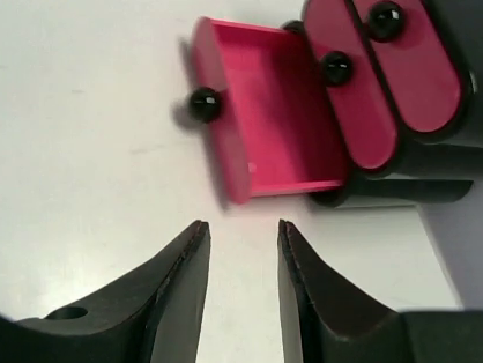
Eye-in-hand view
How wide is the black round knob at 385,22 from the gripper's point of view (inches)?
roughly 1 in

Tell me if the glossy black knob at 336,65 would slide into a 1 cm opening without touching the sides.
nope

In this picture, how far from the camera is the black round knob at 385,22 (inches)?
Roughly 13 in.

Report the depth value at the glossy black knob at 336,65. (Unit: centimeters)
About 37 cm from the camera.

